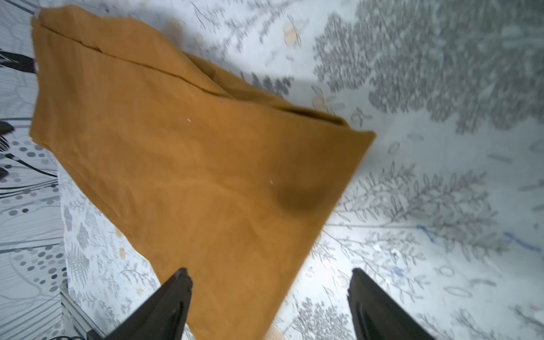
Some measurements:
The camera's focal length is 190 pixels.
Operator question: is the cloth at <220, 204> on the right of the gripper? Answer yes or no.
No.

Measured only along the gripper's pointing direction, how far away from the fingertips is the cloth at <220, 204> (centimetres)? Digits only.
8.0

